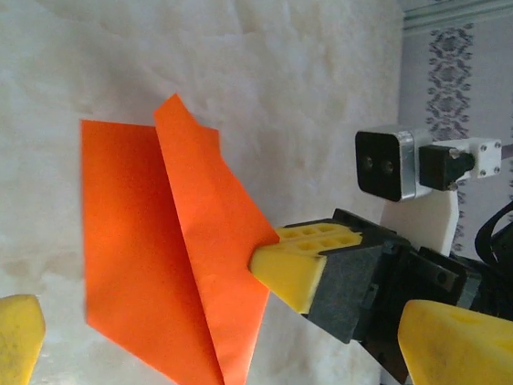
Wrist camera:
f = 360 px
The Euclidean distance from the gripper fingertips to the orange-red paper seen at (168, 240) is twelve centimetres.
